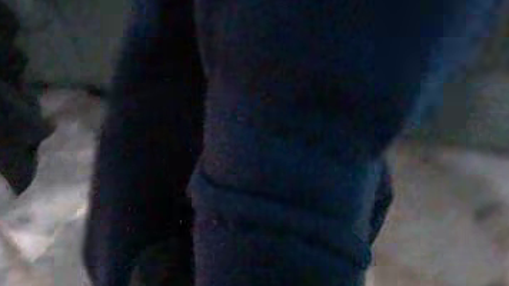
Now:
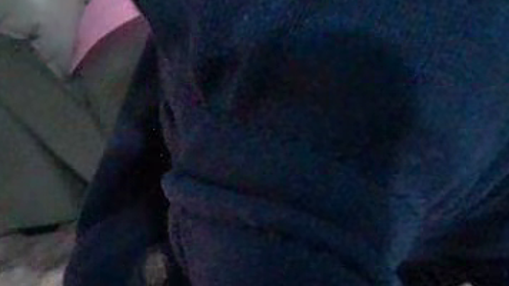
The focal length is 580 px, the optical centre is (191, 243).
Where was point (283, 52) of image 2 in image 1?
moved
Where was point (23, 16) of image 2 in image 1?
out of view
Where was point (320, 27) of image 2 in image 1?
moved
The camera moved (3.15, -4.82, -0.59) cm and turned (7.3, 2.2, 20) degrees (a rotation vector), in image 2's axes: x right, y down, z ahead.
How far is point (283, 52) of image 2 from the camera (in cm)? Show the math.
Match in image 1: it moved, so can't triangulate
Depth ≈ 6.2 cm
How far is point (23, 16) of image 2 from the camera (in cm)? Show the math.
Match in image 1: out of view, so can't triangulate
Depth ≈ 82.0 cm
